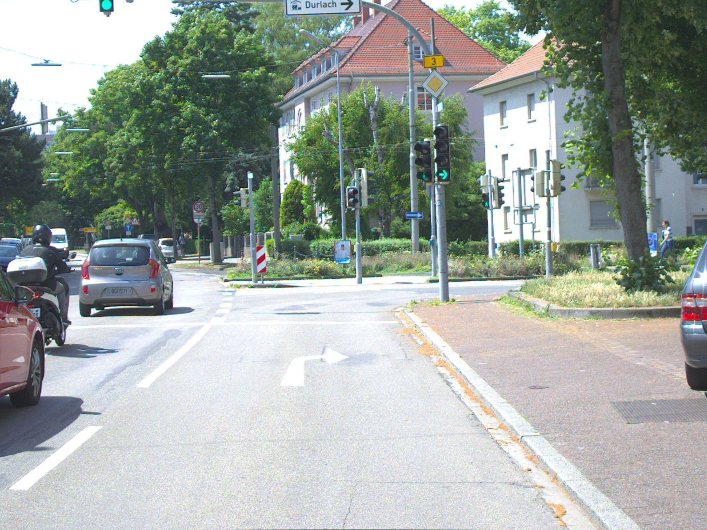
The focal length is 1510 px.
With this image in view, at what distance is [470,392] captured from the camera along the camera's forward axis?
14.9 meters

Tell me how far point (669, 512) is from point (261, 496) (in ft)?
8.05

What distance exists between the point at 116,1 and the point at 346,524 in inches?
869

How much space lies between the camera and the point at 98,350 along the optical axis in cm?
2035

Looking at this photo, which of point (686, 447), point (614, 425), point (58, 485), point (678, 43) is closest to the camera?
point (58, 485)

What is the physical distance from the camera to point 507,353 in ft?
59.6

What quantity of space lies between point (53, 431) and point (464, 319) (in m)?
13.4

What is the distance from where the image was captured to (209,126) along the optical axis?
7596 centimetres

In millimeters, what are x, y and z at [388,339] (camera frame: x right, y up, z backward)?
(502, -1062, -21704)

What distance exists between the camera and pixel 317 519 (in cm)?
824

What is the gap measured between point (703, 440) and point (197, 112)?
6678cm

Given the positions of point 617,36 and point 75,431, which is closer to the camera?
point 75,431

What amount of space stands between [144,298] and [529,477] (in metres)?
19.2

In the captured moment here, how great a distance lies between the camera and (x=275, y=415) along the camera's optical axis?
12903 mm

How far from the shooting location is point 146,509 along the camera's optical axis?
340 inches

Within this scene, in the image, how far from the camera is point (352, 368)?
57.1 feet

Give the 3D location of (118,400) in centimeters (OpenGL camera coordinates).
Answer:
(-222, -127, -1426)

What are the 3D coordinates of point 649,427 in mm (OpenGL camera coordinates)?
(2244, -1225, -11504)

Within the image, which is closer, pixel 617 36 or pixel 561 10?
pixel 617 36

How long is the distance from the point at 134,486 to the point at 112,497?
0.40 m

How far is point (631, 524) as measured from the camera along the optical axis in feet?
25.7

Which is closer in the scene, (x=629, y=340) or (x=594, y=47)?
(x=629, y=340)

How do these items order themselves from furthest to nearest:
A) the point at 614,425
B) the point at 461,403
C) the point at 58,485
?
the point at 461,403
the point at 614,425
the point at 58,485
